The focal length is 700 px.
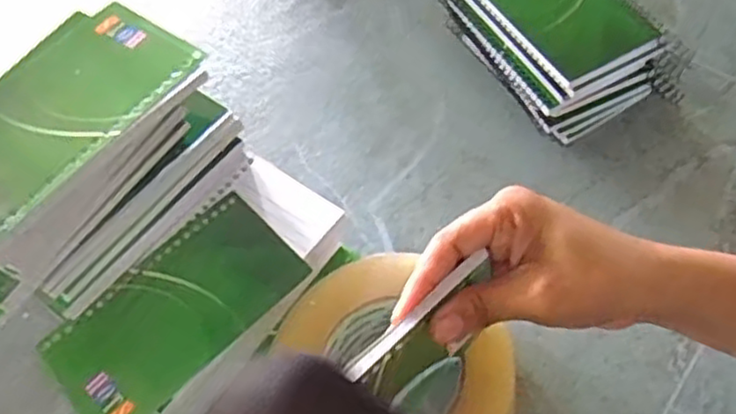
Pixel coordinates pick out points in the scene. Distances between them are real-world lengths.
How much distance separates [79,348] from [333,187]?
0.179m

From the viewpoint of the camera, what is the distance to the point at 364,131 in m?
0.507

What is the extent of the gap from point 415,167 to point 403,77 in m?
0.079

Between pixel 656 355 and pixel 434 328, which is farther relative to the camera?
pixel 656 355

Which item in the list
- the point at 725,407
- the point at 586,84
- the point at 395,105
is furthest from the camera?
the point at 395,105

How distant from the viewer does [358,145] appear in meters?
0.504

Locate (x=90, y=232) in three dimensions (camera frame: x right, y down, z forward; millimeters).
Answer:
(-140, 11, 388)

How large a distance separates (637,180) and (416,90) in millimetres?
175

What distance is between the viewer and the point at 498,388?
400 millimetres

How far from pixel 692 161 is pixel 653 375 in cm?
15.0

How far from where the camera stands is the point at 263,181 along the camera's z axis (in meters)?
0.441

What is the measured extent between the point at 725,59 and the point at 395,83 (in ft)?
0.824

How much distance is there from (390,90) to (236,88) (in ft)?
0.402

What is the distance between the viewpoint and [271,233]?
1.374 feet

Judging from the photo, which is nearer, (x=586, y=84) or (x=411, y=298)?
(x=411, y=298)

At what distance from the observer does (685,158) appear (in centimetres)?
45.2

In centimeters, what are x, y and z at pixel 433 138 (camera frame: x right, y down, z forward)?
(4.8, -5.0, 49.6)

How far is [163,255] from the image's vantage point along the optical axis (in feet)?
1.397

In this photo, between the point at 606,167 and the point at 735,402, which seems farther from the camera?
the point at 606,167

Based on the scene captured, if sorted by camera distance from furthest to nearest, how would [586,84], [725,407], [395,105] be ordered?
[395,105]
[586,84]
[725,407]

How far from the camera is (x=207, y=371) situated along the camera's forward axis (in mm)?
388

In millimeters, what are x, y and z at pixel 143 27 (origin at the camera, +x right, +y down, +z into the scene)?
(-116, -96, 384)

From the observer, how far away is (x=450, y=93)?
0.509 meters
